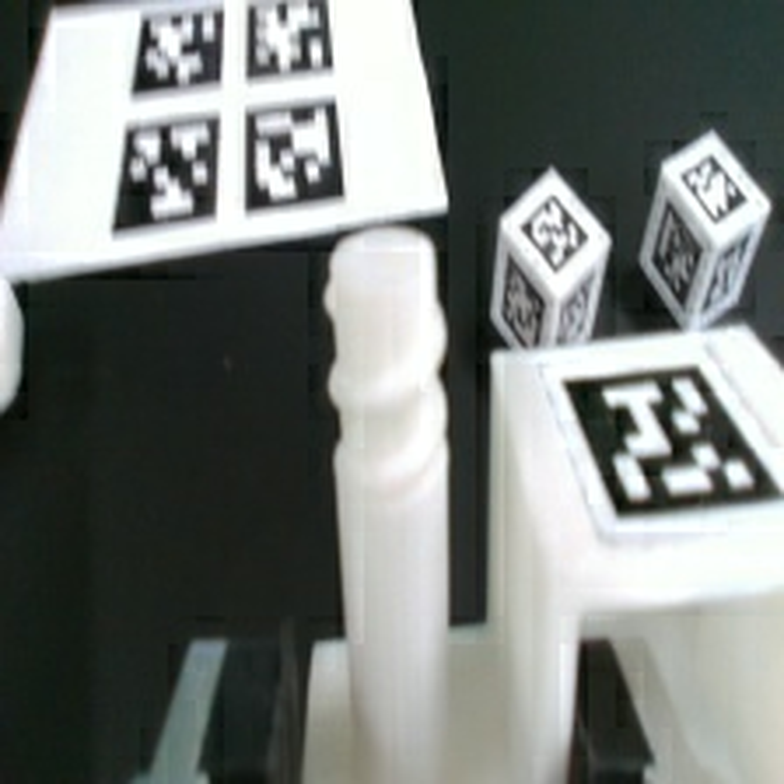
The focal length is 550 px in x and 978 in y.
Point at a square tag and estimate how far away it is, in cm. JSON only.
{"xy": [169, 169], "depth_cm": 26.1}
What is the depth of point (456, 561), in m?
0.19
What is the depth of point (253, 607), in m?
0.18
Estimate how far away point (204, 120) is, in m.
0.28
